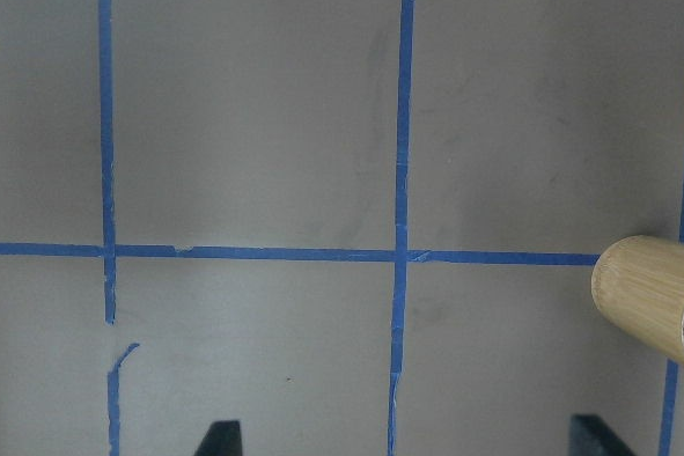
Input: What is the distance that the fingertips are from the tan wooden cup at (649, 280)?
Output: 277 mm.
